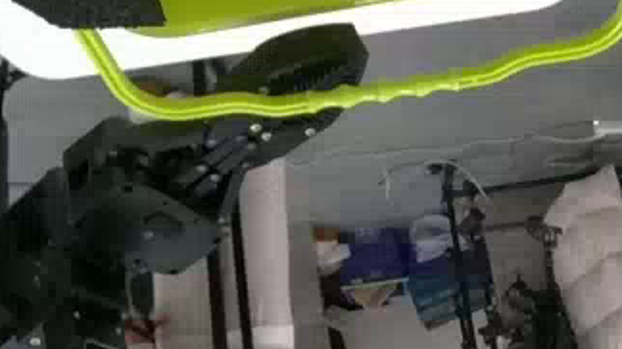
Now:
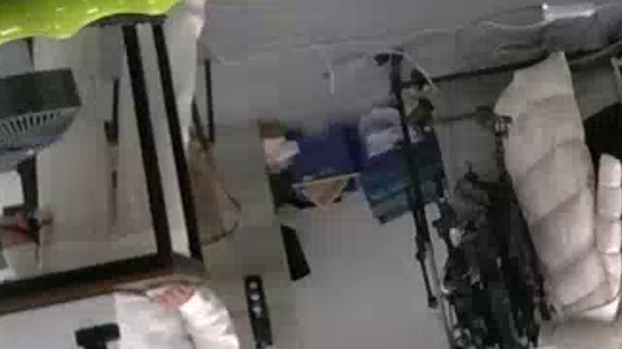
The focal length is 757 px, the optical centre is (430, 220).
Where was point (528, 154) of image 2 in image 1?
[577, 265]
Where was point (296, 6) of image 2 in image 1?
[357, 117]
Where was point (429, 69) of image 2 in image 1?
[480, 180]
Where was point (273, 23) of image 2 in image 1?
[334, 133]
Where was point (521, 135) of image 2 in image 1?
[570, 245]
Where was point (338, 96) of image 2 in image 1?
[392, 203]
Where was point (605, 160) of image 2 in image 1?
out of view
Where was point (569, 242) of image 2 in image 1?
out of view
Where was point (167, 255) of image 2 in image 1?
out of view
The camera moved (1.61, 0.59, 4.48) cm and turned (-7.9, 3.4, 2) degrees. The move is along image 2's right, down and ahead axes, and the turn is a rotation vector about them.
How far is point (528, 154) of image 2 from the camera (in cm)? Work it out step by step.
Same point in image 1: (577, 265)
Lens distortion: small
Corrected for the turn = (577, 265) rotated by (7.9, -3.4, -2) degrees = (531, 156)
Disparity in x = 531 − 528 = 3 px, too small to triangulate
Estimated depth ≈ 330.0 cm
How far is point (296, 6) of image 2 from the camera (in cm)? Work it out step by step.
Same point in image 1: (357, 117)
Lens distortion: small
Corrected for the turn = (357, 117) rotated by (7.9, -3.4, -2) degrees = (303, 10)
Disparity in x = 303 − 296 = 7 px, too small to triangulate
Estimated depth ≈ 273.6 cm
